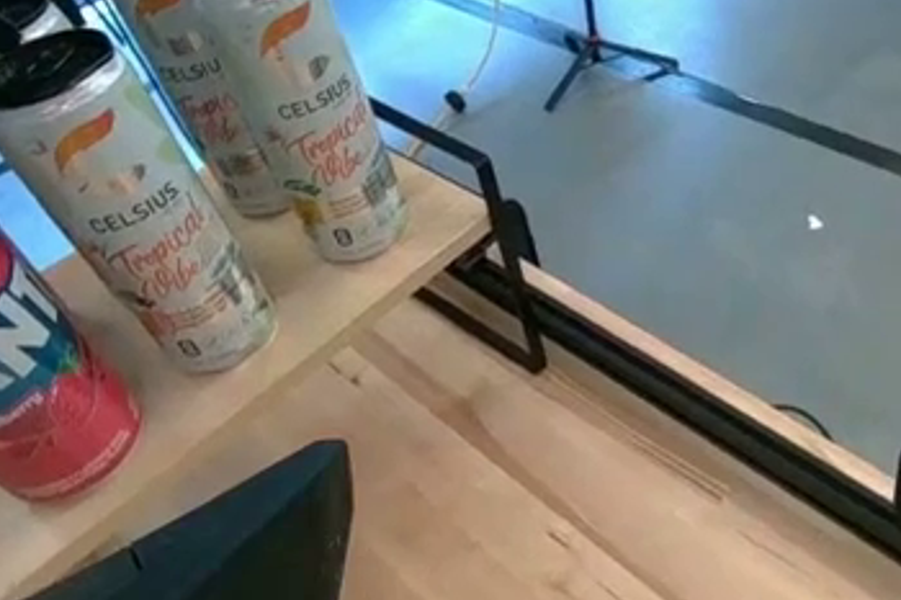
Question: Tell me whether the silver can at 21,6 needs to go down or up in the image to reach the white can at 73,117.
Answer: down

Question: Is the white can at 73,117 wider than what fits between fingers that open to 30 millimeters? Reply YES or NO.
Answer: YES

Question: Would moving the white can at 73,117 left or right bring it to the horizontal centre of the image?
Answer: right

